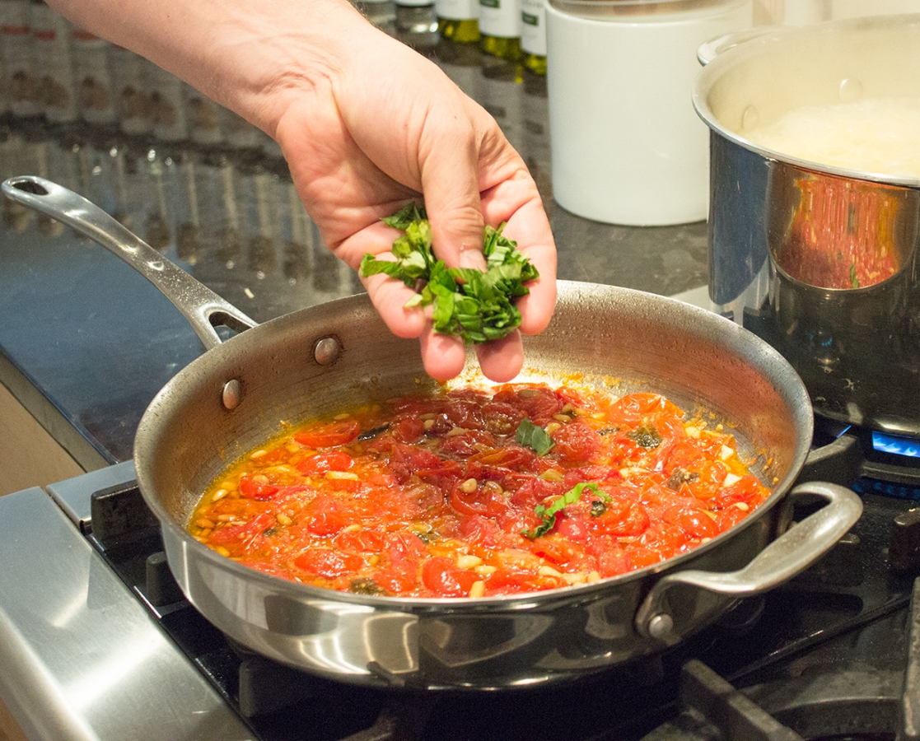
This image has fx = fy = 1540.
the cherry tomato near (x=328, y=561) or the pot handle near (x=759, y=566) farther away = cherry tomato
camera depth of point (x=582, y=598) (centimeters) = 56.6
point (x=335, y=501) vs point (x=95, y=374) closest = point (x=335, y=501)
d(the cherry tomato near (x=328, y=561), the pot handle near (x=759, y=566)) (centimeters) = 20.9
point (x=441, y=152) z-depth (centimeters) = 72.9
